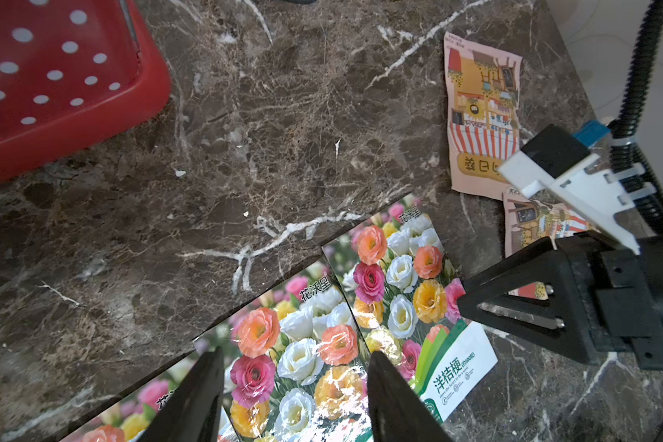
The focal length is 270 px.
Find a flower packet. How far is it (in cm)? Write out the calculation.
Pixel: (402, 287)
Edges: (367, 219), (458, 403)
Span in the image = sqrt((458 - 367)**2 + (403 - 219)**2) = 205 px
Actual span ~ 17.6 cm
Distance = focal length * actual span / span in the image = 270 * 17.6 / 205 = 23.2 cm
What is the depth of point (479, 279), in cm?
25.3
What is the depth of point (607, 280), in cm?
16.3
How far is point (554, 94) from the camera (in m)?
0.362
